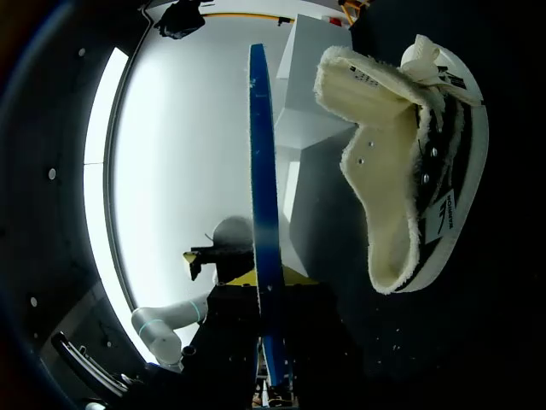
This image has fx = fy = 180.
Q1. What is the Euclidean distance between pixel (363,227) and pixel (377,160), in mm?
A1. 150 mm.

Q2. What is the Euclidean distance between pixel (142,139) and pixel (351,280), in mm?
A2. 1903 mm.

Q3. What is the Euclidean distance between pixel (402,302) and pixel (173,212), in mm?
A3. 1730 mm.

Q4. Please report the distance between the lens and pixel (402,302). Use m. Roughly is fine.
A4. 0.14 m.

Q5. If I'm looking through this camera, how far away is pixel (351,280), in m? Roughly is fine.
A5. 0.26 m.

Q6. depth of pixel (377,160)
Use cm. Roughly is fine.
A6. 14 cm.

